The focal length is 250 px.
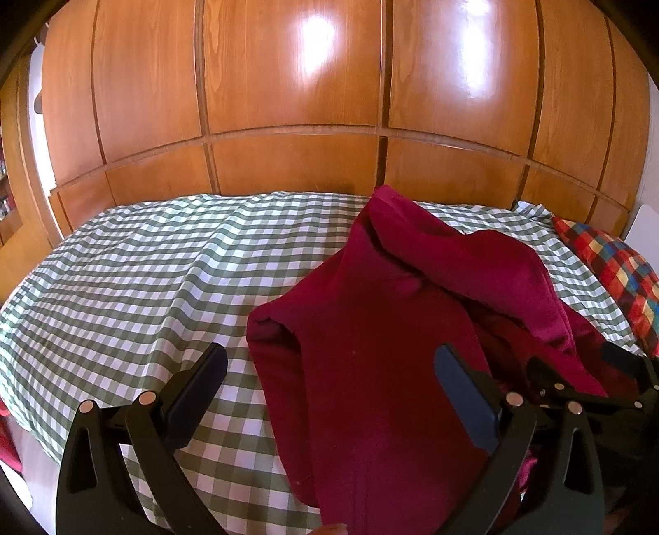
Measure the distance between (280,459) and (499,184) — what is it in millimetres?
714

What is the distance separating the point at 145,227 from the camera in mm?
437

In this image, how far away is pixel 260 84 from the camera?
0.392 m

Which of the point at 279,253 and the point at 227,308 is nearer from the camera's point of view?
the point at 227,308

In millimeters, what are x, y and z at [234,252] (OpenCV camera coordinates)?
(-147, -40, 382)

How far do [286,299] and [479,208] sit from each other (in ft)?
1.641

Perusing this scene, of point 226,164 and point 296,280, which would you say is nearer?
point 296,280

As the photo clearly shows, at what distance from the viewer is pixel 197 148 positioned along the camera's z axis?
1.581ft

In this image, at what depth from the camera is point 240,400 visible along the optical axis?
217mm

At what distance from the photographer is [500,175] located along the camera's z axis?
0.504 meters

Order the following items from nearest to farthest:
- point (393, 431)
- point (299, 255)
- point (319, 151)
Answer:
point (393, 431) < point (299, 255) < point (319, 151)

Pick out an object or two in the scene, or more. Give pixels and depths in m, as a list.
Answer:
- green-checked bedspread (144, 280): 0.339 m

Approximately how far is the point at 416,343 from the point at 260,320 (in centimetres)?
16.4

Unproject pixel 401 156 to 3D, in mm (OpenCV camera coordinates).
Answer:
(160, -267, 502)

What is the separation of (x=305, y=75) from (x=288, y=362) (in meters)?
0.501

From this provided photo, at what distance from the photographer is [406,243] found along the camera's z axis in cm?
30.1

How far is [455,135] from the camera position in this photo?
1.484ft

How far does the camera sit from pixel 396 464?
0.152 m
